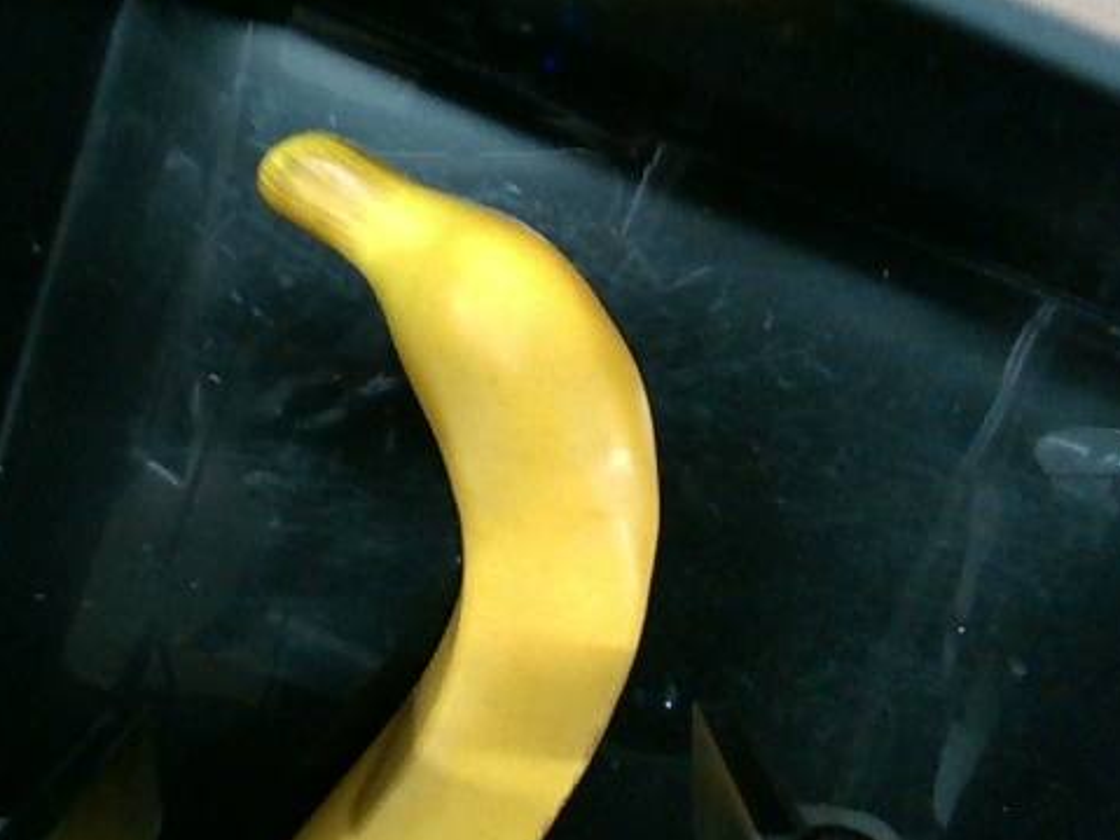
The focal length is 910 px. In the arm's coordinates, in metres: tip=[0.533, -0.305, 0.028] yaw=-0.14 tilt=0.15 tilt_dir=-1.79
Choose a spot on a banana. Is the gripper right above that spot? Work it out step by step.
Banana: at (515, 513)
Going straight down, the gripper lands at: (429, 725)
Offset right in the image ~ 0.016 m
Offset up in the image ~ 0.042 m
Image right, in the arm's axes = (cos(yaw), sin(yaw)) = (cos(-0.14), sin(-0.14)) = (0.990, -0.140)
Image up, in the arm's axes = (-sin(yaw), cos(yaw)) = (0.140, 0.990)
Move = offset right * image right + offset up * image up = 0.016 * (0.990, -0.140) + 0.042 * (0.140, 0.990) = (0.022, 0.039) m
Goal = tip + move = (0.533, -0.305) + (0.022, 0.039) = (0.555, -0.266) m
Length of the move = sqrt(0.022**2 + 0.039**2) = 0.045 m
Lined up (within 0.02 m)? 0.045 >= 0.02, so no
